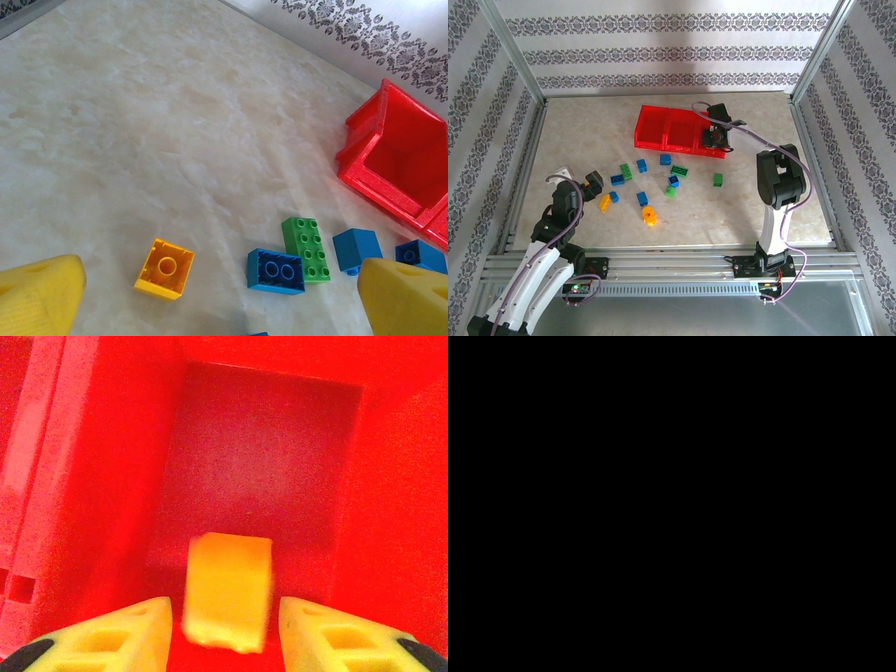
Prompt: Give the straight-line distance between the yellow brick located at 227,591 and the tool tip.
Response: 0.7 centimetres

